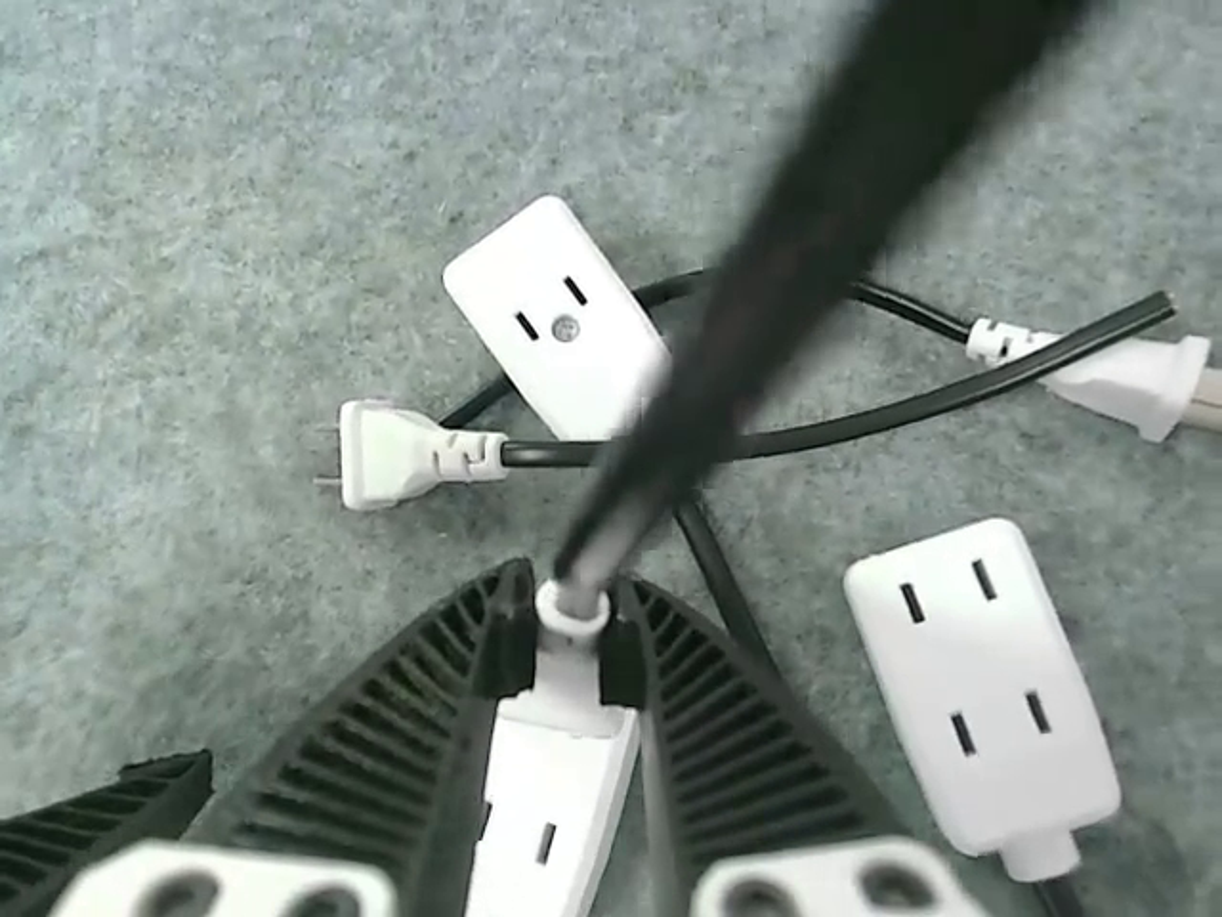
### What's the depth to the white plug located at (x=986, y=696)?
Around 14.0 centimeters.

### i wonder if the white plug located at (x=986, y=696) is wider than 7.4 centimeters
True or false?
False.

